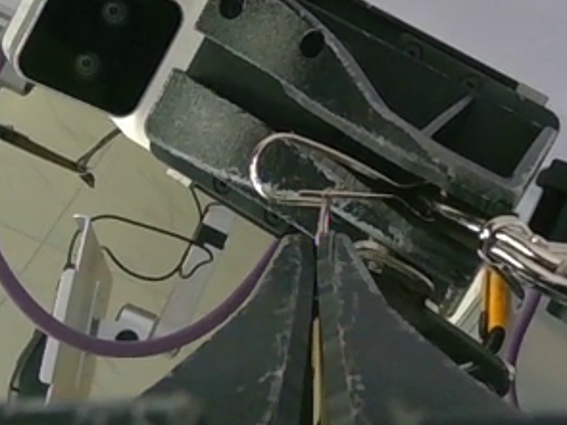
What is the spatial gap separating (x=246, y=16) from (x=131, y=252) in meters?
0.59

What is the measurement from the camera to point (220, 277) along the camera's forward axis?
2.663 ft

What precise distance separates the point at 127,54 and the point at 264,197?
78 millimetres

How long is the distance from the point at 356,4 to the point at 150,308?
63.4 cm

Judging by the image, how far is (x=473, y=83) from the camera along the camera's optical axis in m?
0.22

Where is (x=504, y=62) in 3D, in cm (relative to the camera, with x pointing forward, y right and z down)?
(71.1, 19.4, -13.2)

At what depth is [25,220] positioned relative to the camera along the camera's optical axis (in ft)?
9.95

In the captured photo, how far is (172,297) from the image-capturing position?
0.81 m

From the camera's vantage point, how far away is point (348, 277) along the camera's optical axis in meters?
0.12

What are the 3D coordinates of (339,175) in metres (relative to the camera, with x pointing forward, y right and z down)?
(0.196, 0.013, -0.009)

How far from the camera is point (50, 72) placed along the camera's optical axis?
0.819 feet

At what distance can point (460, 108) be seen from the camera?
215mm

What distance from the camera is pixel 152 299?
0.83m

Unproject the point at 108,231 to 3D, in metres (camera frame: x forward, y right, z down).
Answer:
(0.751, -0.155, 0.016)

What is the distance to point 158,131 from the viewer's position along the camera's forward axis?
9.26 inches
